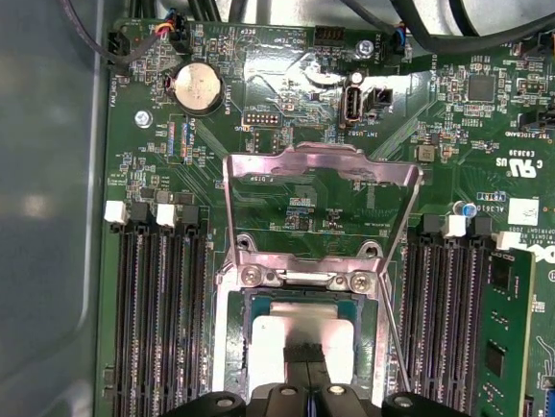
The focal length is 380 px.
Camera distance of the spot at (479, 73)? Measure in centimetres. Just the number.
16.3
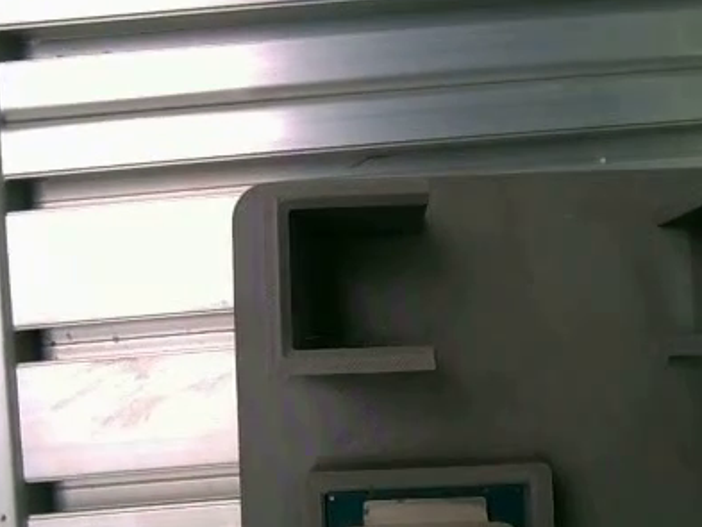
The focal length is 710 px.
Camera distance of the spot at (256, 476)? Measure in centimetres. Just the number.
17.4
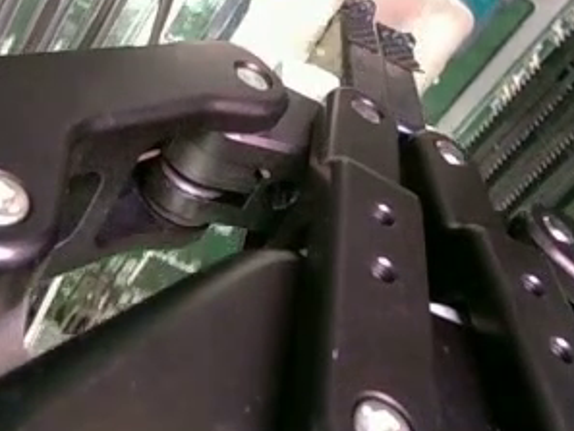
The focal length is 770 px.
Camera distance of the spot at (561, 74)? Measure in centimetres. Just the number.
17.2
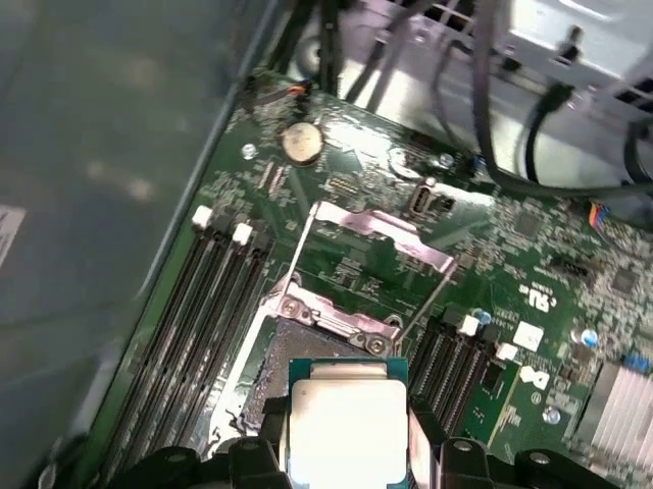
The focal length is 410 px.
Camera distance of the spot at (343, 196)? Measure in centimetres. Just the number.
20.8
